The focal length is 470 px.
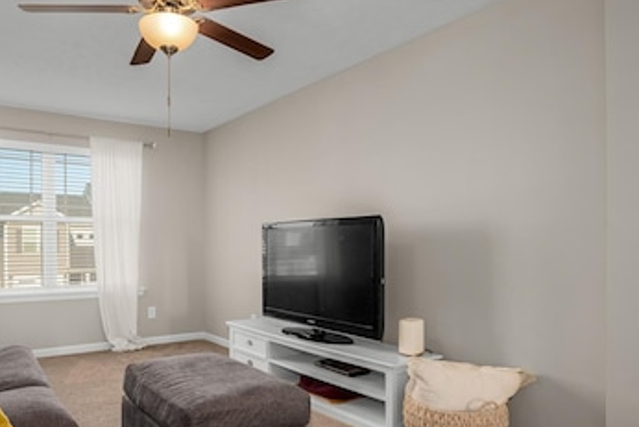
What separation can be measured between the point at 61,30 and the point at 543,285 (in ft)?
10.3

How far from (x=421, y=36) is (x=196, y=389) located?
2577 millimetres

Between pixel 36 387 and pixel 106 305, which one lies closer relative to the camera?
pixel 36 387

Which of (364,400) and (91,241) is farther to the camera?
(91,241)

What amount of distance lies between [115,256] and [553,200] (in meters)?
3.85

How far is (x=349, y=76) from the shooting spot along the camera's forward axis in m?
3.78

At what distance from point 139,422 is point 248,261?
2.55 meters

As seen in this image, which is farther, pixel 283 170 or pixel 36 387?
pixel 283 170

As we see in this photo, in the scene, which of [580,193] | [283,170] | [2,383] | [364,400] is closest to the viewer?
[2,383]

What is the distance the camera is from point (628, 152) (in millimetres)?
2377

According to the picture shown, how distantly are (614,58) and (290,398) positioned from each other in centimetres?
209

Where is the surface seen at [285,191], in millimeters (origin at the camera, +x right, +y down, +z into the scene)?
(-347, -185, 4306)

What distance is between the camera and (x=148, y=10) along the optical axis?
207 cm

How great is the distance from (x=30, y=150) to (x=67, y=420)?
11.5 feet

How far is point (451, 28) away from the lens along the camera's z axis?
317cm

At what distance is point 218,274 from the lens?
515 cm

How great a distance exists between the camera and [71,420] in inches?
67.1

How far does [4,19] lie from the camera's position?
2.63 meters

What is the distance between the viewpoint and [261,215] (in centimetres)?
457

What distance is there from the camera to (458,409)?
2507 millimetres

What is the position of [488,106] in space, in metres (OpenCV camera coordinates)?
(0.90, -0.58, 2.97)

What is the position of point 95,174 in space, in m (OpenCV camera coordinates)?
(-2.30, -0.40, 4.55)

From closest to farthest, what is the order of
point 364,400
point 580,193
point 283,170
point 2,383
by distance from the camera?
point 2,383 → point 580,193 → point 364,400 → point 283,170
